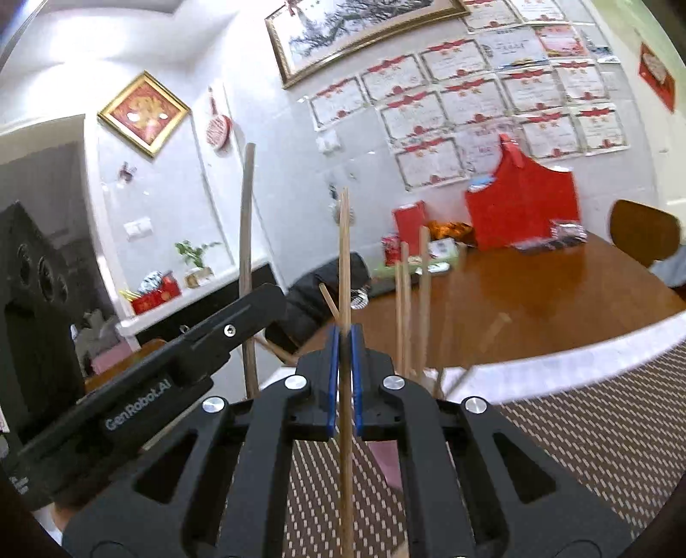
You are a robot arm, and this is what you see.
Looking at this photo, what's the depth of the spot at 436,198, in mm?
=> 984 mm
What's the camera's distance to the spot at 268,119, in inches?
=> 46.9 in
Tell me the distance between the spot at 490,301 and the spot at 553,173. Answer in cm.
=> 50.5 cm
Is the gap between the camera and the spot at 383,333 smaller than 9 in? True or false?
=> false
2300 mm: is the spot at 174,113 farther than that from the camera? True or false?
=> false
